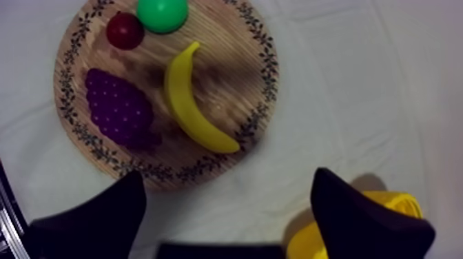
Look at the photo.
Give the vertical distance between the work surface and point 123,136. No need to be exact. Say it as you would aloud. Five centimetres
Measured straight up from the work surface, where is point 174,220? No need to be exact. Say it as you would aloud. Zero centimetres
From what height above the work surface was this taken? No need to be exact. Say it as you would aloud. Thirty-five centimetres
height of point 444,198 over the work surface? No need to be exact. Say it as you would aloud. Three centimetres
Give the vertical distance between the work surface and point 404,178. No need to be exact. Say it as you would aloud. Zero centimetres
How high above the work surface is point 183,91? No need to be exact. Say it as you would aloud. Three centimetres
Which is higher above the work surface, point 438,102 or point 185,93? Point 438,102
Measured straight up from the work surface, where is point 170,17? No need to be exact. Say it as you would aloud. Four centimetres
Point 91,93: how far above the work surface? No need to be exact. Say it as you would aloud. Four centimetres
